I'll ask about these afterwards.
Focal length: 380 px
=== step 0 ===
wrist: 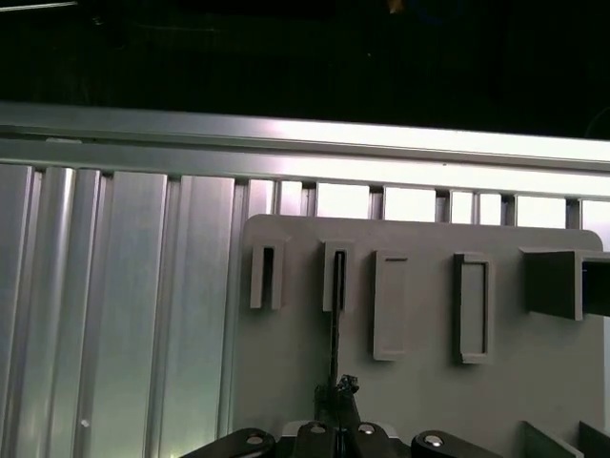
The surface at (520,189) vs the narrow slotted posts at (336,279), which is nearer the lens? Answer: the narrow slotted posts at (336,279)
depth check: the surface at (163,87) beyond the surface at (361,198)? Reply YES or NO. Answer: YES
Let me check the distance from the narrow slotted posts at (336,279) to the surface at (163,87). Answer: around 37.8 inches
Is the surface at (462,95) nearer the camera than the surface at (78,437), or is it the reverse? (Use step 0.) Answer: the surface at (78,437)
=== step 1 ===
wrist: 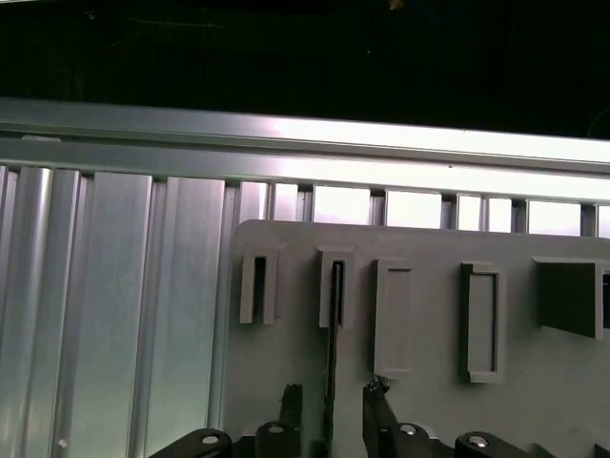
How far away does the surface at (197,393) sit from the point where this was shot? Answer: around 7.7 inches
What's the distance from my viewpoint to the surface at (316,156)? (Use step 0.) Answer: around 8.7 inches
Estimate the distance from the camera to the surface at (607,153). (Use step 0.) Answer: around 8.9 inches
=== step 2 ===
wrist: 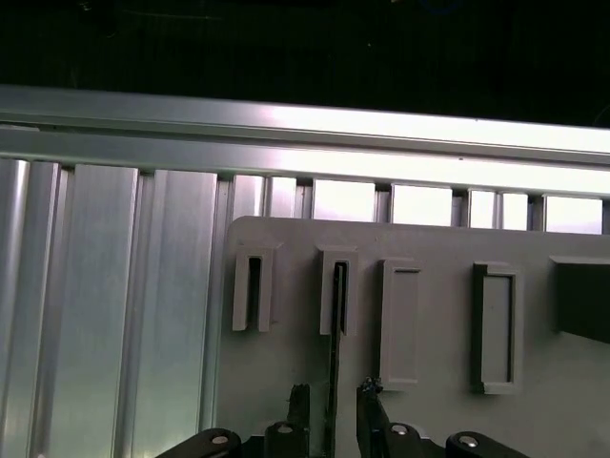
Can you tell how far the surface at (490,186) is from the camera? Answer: around 7.5 inches
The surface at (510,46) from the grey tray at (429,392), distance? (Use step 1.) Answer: around 43.6 inches
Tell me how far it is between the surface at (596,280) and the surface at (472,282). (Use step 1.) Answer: around 2.0 inches
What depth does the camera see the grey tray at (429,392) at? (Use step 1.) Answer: around 7.7 inches
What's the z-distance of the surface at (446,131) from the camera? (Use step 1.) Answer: around 8.2 inches
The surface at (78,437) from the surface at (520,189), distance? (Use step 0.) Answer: around 11.5 inches
